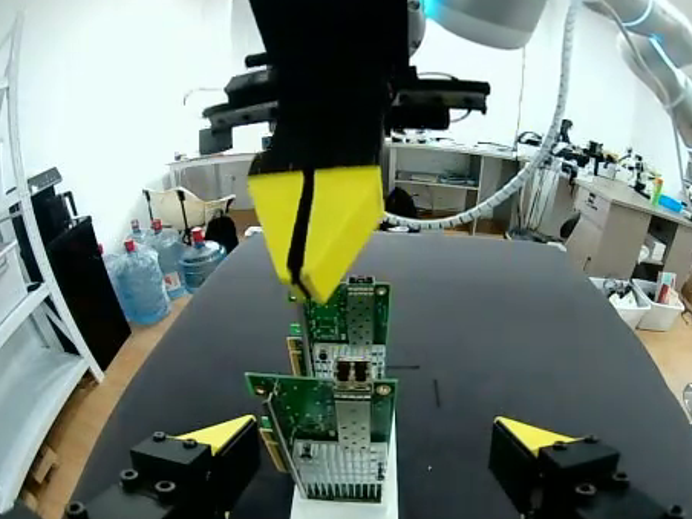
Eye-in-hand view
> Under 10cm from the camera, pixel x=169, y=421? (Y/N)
N
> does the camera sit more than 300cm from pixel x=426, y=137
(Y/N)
N
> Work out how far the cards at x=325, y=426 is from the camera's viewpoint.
14cm
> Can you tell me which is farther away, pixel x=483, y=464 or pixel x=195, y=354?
pixel x=195, y=354
